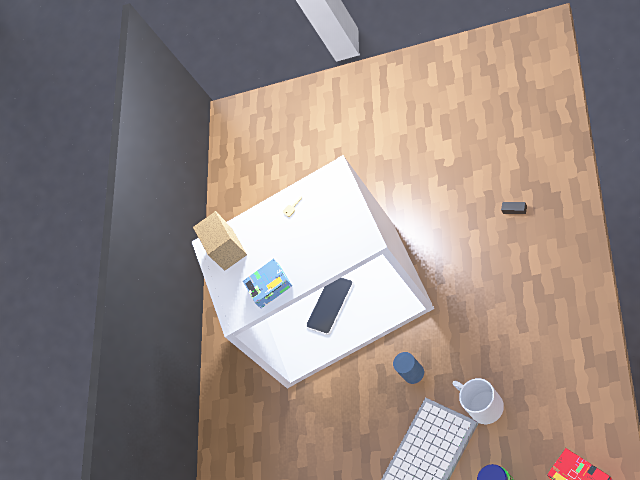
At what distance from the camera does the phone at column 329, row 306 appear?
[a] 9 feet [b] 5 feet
a
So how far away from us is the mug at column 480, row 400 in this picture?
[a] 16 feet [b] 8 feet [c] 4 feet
b
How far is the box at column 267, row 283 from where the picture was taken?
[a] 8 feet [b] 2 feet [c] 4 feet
a
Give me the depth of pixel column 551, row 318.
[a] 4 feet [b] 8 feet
b
